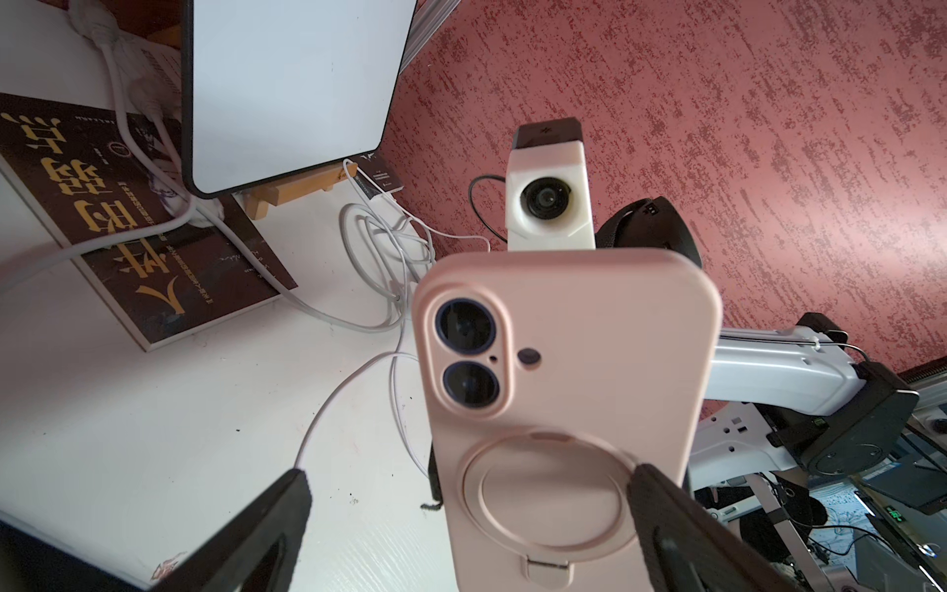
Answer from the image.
Looking at the gripper, is the stand located at x=292, y=189 off to its left or its right?
A) right B) left
=> B
Looking at the gripper, is the book located at x=128, y=245 off to its left or its right?
A) left B) right
=> A
How far forward of the tool tip is the stand located at x=292, y=189, along the tool axis?
A) 33 centimetres B) 66 centimetres
=> A
